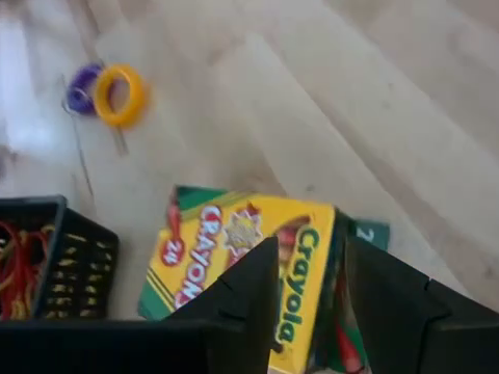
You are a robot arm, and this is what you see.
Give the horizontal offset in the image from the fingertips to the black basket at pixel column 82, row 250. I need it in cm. Maybe 12.8 centimeters left.
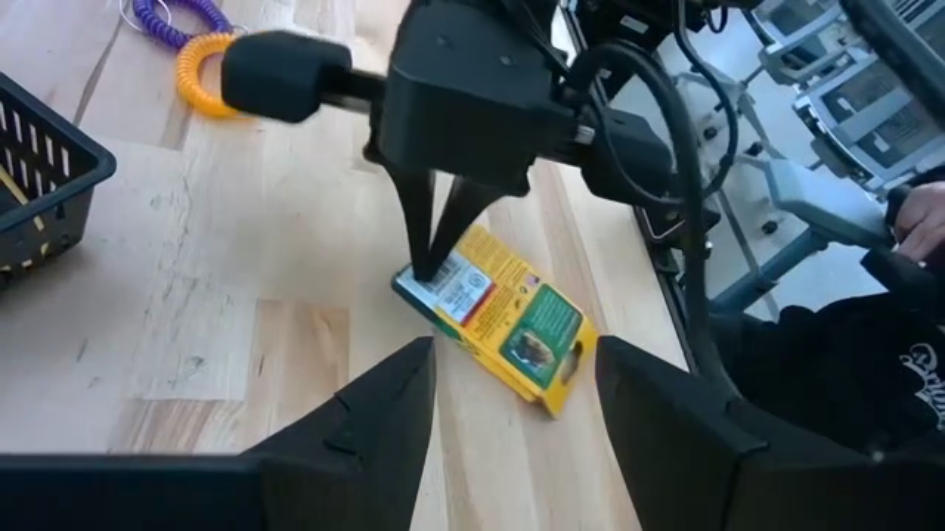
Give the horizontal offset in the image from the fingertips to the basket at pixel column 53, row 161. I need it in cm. Maybe 17.0 centimeters left.
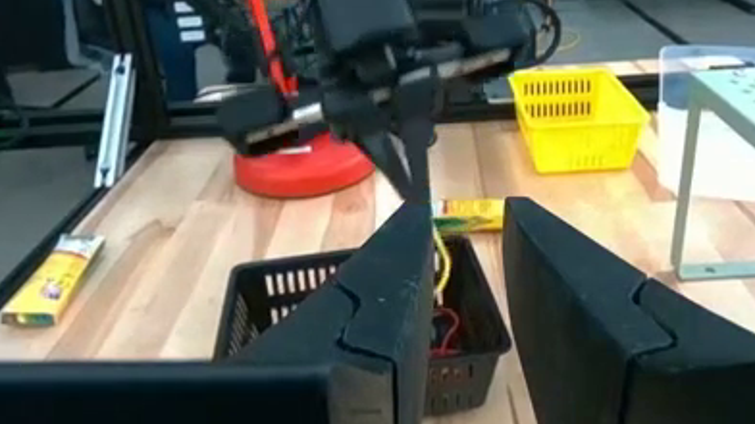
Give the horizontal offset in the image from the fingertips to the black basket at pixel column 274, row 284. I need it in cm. Maybe 10.4 centimeters left.
